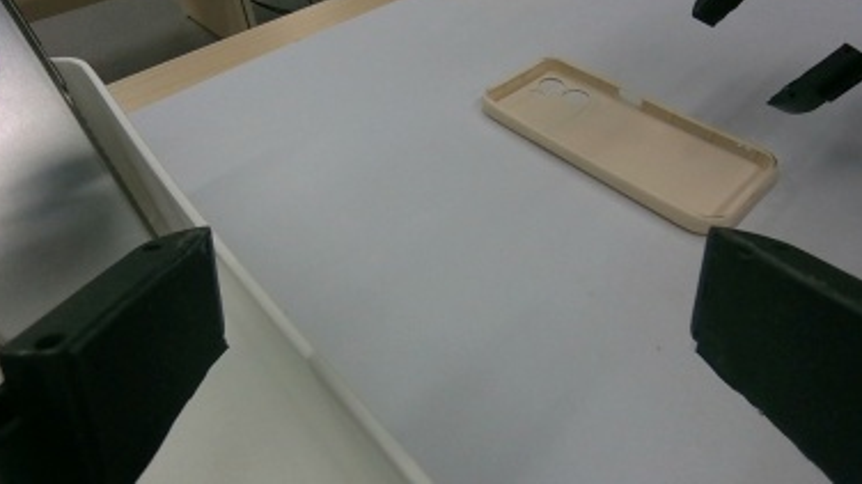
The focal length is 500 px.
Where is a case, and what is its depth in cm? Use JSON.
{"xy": [629, 141], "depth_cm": 31.0}
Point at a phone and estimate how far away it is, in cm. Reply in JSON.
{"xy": [12, 175], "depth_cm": 21.0}
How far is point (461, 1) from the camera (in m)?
0.470
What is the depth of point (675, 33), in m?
0.406
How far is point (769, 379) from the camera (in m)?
0.075
